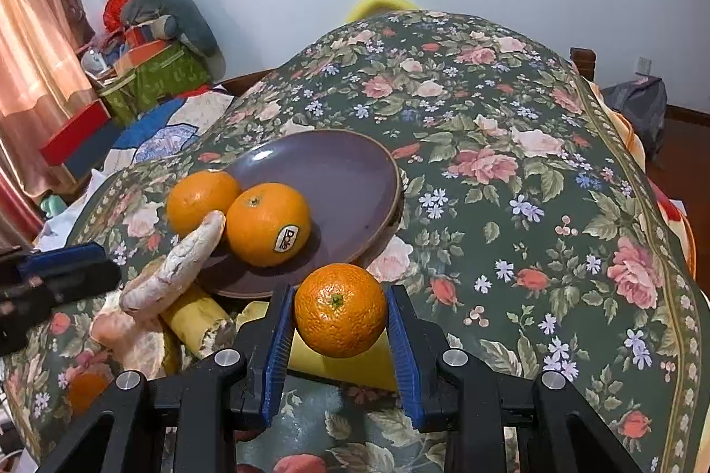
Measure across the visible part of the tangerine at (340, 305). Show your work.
Real span ≈ 3.3 cm
Edge pixels: (340, 263), (340, 358)
Apparent span = 358 - 263 = 95 px
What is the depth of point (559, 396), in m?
0.056
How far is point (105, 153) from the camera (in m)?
0.963
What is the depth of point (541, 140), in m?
0.282
